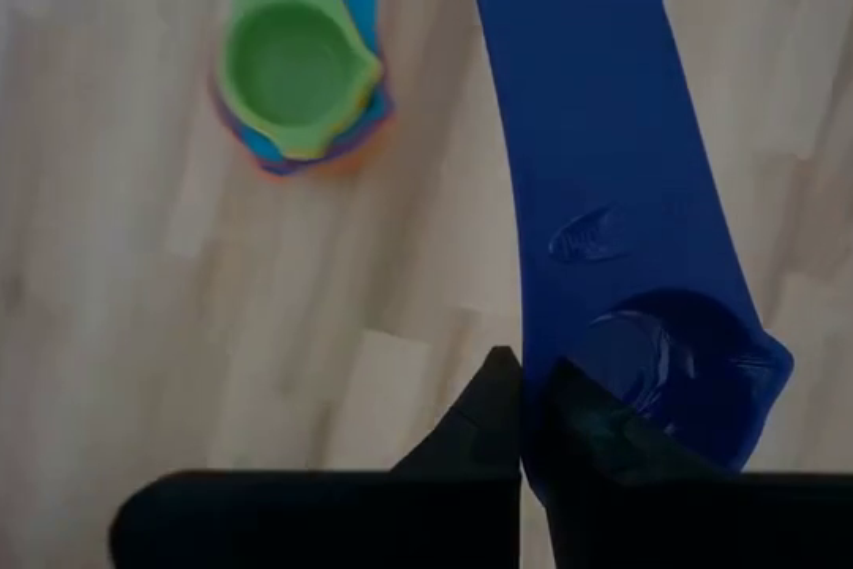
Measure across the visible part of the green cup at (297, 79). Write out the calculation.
True size ≈ 6.8 cm
Endpoints: (220, 79), (378, 79)
Size in pixels = 378 - 220 = 158 px
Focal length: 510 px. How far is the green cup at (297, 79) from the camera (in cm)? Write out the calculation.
Depth = focal length * true size / size in pixels = 510 * 6.8 / 158 = 21.9 cm
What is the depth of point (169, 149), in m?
0.282
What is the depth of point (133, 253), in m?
0.283
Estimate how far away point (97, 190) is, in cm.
27.8
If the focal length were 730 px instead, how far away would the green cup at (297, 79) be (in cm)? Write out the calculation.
Depth = focal length * true size / size in pixels = 730 * 6.8 / 158 = 31.4 cm
